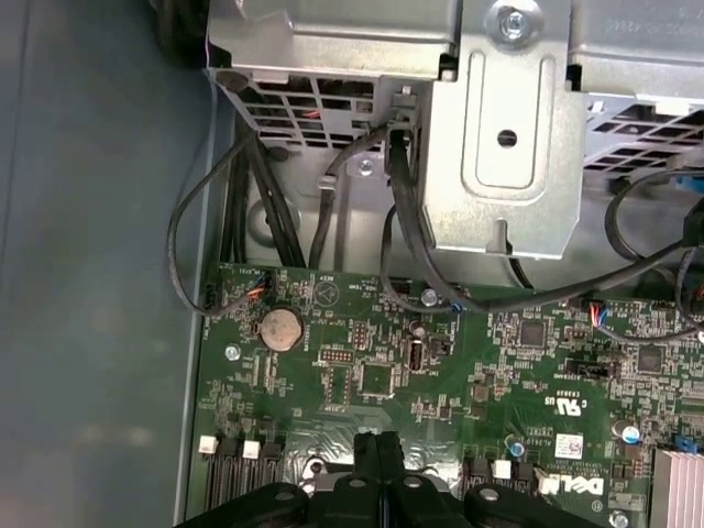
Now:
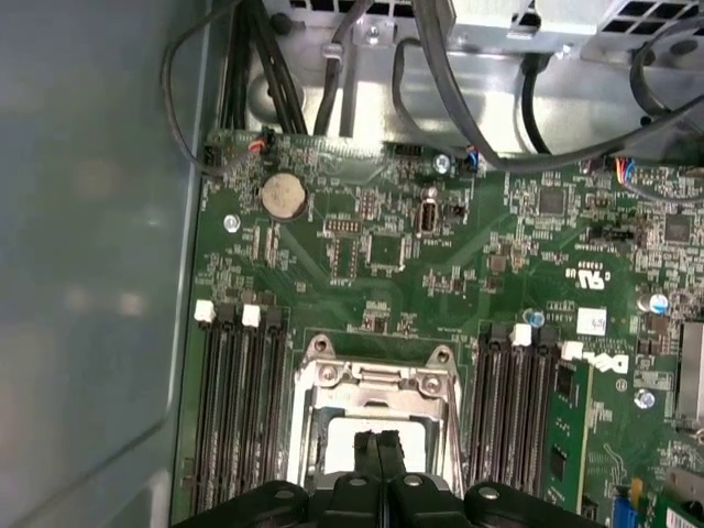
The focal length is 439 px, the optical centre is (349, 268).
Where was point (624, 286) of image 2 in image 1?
[599, 413]
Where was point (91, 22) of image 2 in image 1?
[105, 247]
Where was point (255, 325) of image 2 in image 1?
[255, 457]
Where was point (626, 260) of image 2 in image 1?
[601, 388]
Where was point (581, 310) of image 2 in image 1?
[559, 436]
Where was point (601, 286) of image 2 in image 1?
[578, 413]
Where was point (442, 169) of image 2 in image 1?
[430, 303]
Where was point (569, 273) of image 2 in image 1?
[548, 400]
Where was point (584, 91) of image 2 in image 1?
hidden
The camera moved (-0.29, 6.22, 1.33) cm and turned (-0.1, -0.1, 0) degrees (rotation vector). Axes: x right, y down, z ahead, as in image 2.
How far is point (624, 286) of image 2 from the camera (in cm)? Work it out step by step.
In image 1: (599, 413)
Lens distortion: small
Corrected for the turn = (599, 413) rotated by (0.1, 0.1, 0) degrees = (600, 412)
Shift in y = 412 - 286 = 126 px
Pixels from centre = 412 - 268 = 144 px
Depth = (focal length * move down - pixels from centre * move ahead) / shift = (439 * 6.22 - 144 * 1.33) / 126 = (2730.58 - 191.52) / 126 = 2539.06 / 126 = 20.2 cm
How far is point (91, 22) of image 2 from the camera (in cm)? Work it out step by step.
In image 1: (105, 247)
Lens distortion: small
Corrected for the turn = (105, 247) rotated by (0.1, 0.1, 0) degrees = (106, 246)
Shift in y = 246 - 22 = 224 px
Pixels from centre = 246 - 268 = -22 px
Depth = (focal length * move down - pixels from centre * move ahead) / shift = (439 * 6.22 - (-22) * 1.33) / 224 = (2730.58 - (-29.26)) / 224 = 2759.84 / 224 = 12.3 cm
